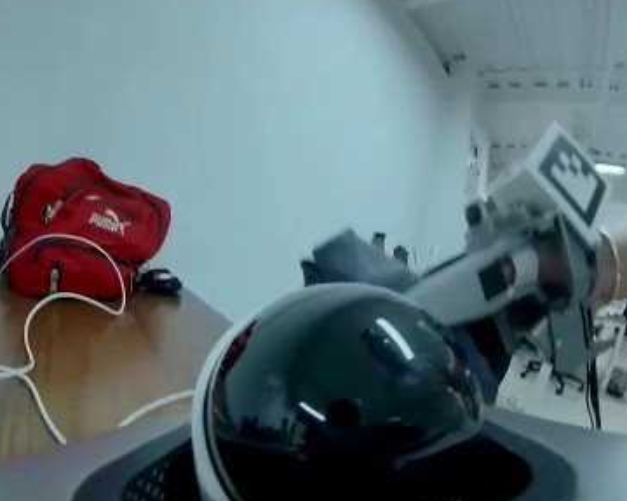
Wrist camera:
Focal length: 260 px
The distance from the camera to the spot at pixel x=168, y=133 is 74.1 centimetres.
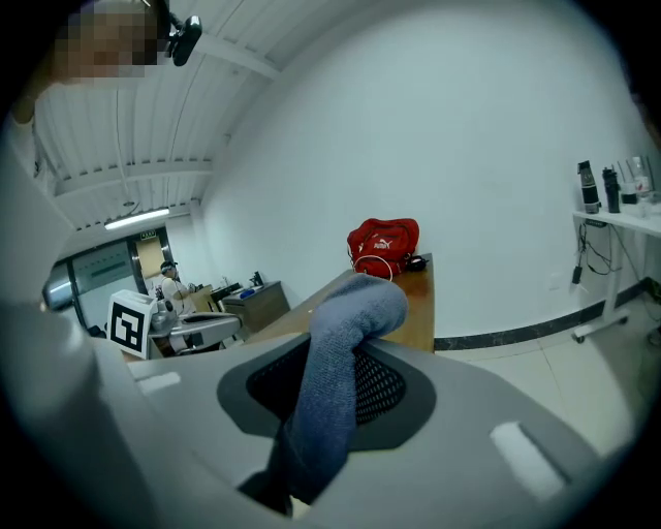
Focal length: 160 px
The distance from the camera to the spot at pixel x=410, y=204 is 80.9 centimetres.
